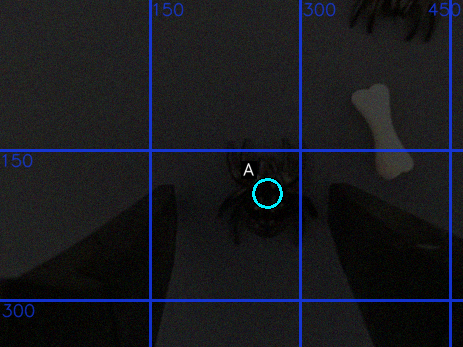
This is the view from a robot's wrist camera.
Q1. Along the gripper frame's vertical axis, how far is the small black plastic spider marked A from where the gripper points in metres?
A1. Up 0.005 m.

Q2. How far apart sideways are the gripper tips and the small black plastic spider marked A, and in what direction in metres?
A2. Right 0.003 m.

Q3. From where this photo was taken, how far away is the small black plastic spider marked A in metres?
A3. Roughly 0.107 m.

